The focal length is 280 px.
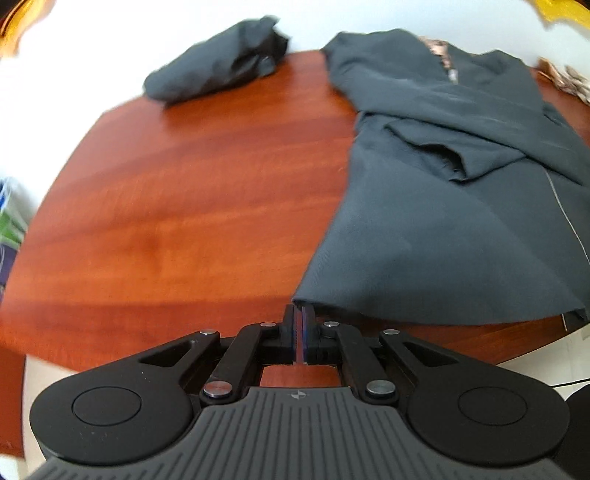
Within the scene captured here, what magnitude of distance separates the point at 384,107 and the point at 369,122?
0.100ft

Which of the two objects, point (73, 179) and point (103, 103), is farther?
point (103, 103)

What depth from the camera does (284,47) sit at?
0.507 meters

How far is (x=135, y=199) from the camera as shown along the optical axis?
33.2 centimetres

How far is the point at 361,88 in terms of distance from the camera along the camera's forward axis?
1.119ft

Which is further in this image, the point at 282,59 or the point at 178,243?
the point at 282,59

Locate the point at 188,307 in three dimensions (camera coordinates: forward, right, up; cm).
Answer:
(23.1, -10.3, -5.7)

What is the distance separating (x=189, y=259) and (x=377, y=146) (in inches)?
9.61

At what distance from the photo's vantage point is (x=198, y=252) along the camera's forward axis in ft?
0.868

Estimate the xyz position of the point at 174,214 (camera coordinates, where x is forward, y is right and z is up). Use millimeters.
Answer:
(301, -150, 35)

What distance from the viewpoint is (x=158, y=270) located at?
25.9 centimetres

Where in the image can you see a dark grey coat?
[453, 206]

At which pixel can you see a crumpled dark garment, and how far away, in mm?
(218, 62), 395 mm

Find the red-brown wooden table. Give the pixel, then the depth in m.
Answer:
[192, 192], 0.317 m

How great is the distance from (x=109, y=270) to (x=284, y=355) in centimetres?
27.9

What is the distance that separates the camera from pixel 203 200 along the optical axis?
0.306m

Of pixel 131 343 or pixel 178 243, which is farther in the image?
pixel 178 243

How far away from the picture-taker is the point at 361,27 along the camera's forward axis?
0.496 meters

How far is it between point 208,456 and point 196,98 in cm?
59.5

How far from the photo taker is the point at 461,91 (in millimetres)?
337
